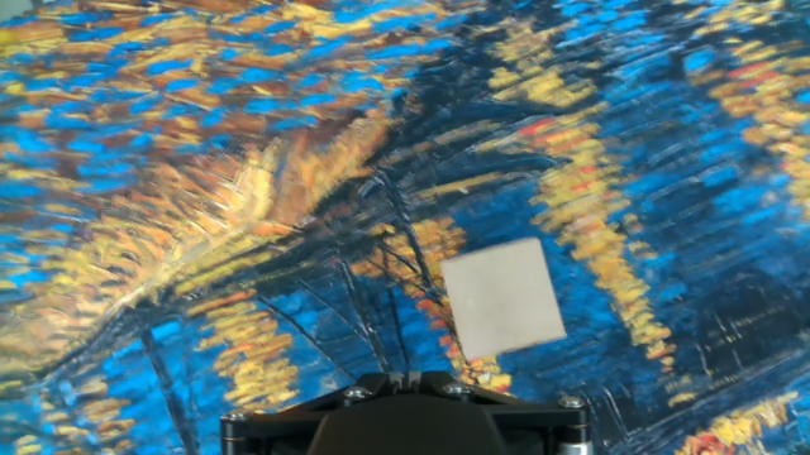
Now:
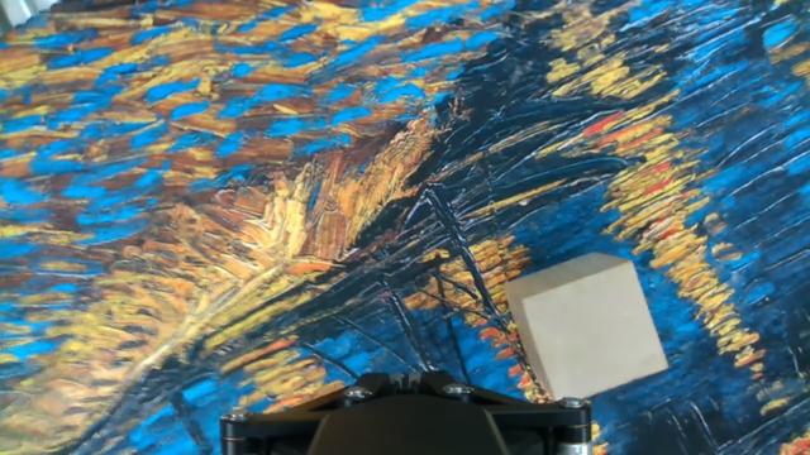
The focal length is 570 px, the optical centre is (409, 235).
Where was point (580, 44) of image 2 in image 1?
[520, 56]
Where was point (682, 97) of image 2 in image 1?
[608, 109]
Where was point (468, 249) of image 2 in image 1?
[411, 226]
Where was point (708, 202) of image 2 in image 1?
[628, 205]
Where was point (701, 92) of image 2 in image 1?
[626, 106]
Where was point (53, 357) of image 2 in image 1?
[45, 287]
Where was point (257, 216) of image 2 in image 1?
[229, 181]
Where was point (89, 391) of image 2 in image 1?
[72, 320]
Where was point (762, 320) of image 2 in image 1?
[673, 317]
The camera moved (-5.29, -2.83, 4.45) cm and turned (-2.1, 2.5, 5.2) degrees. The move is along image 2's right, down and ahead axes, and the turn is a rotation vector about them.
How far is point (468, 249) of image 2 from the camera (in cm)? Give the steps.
Match in image 1: (411, 226)
Lens distortion: small
With the camera's turn undone = (411, 226) rotated by (2.1, -2.5, -5.2) degrees = (384, 206)
Disparity in x = 384 - 468 = -84 px
Pixels from centre = 384 - 409 = -25 px
Depth = (focal length · move right - pixels from centre · move ahead) / disparity = (570 · (-5.29) - (-25) · 4.45) / (-84) = (-3015.3 - (-111.25)) / (-84) = -2904.05 / (-84) = 34.6 cm
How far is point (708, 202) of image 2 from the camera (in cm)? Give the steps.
Match in image 1: (628, 205)
Lens distortion: small
With the camera's turn undone = (628, 205) rotated by (2.1, -2.5, -5.2) degrees = (596, 166)
Disparity in x = 596 - 708 = -112 px
Pixels from centre = 596 - 409 = 187 px
Depth = (focal length · move right - pixels from centre · move ahead) / disparity = (570 · (-5.29) - 187 · 4.45) / (-112) = (-3015.3 - 832.15) / (-112) = -3847.45 / (-112) = 34.4 cm
